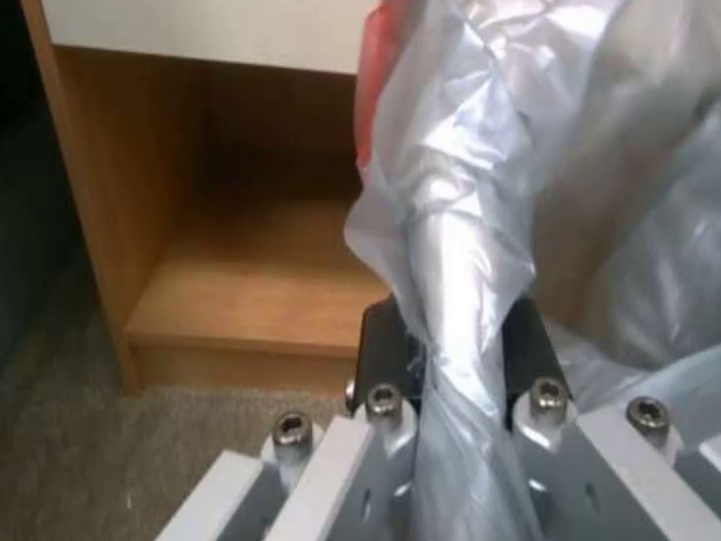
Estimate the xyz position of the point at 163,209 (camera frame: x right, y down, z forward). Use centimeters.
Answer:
(-21.7, -5.2, 55.2)

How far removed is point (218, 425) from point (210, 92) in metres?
0.358

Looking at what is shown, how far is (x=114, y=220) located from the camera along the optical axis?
18.03 inches

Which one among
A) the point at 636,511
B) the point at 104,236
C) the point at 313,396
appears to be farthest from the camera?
the point at 313,396

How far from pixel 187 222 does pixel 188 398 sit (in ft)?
0.542

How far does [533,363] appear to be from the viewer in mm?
108

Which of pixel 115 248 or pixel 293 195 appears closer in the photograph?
pixel 115 248

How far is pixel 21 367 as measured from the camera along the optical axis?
0.528 meters

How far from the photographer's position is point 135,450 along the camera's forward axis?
1.582ft

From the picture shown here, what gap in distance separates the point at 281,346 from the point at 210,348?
7.2 centimetres

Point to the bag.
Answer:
(459, 269)

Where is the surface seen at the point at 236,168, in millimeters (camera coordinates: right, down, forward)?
(-168, -105, 675)

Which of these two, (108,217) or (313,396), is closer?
(108,217)

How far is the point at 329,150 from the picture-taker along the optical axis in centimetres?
71.5

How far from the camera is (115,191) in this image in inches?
18.02

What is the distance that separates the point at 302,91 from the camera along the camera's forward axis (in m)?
0.687

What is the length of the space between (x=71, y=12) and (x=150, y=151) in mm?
173

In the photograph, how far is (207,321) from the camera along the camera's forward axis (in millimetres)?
504
